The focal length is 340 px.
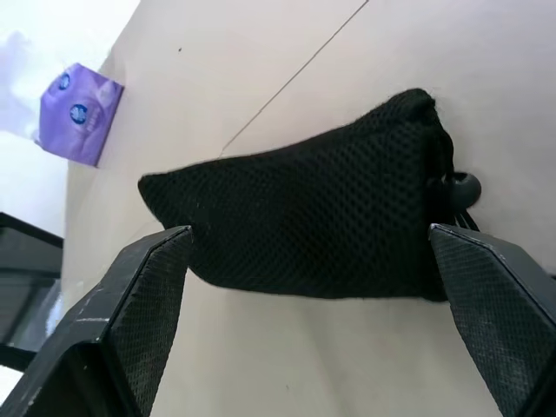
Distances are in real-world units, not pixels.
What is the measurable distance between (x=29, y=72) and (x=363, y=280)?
48.3 centimetres

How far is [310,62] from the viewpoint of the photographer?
0.213m

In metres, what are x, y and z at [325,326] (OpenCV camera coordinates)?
(0.021, 0.053, 0.156)

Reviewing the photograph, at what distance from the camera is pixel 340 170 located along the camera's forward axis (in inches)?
4.51

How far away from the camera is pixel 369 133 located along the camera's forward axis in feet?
0.378

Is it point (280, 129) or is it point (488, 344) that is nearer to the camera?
point (488, 344)

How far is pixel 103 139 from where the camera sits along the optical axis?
1.475 feet

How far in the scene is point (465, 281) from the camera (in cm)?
8.1

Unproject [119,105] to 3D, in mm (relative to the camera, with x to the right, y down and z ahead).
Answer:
(-211, -139, 453)

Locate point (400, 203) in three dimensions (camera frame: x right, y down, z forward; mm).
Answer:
(37, -2, 104)

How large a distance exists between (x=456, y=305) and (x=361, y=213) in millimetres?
37

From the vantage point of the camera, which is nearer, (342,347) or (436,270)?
(436,270)

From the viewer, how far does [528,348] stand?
0.199 feet

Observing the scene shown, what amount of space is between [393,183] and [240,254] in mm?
64

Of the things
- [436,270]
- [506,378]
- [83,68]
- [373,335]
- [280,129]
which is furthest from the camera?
[83,68]

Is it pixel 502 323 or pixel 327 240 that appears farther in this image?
pixel 327 240

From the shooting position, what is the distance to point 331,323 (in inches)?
6.08

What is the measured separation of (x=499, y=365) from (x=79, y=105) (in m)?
0.485

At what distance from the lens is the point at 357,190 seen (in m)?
0.109

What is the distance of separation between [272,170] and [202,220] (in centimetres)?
3.7

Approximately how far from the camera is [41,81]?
0.418 m

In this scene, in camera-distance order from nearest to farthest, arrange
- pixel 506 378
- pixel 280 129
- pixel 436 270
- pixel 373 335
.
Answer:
pixel 506 378 < pixel 436 270 < pixel 373 335 < pixel 280 129

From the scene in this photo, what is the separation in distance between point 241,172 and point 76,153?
0.392 metres
